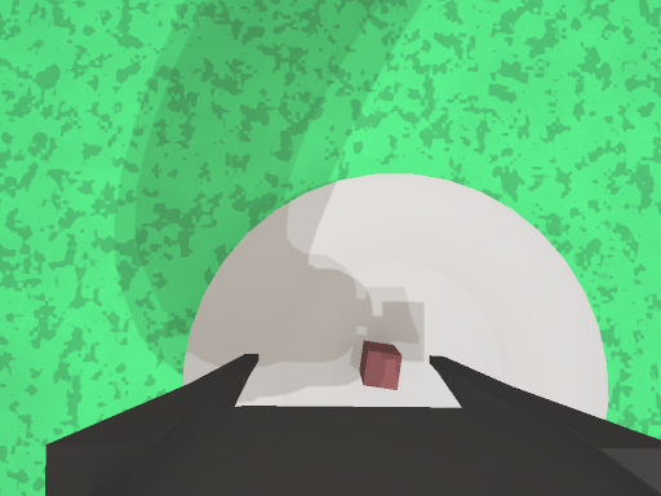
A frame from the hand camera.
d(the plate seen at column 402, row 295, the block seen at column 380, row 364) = 1.7 in.
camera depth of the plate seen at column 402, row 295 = 6.7 in.
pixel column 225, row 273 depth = 6.1 in.
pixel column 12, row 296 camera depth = 6.8 in.
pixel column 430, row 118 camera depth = 7.1 in.
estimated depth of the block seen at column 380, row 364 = 5.9 in.
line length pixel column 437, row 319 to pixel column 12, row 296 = 10.5 in.
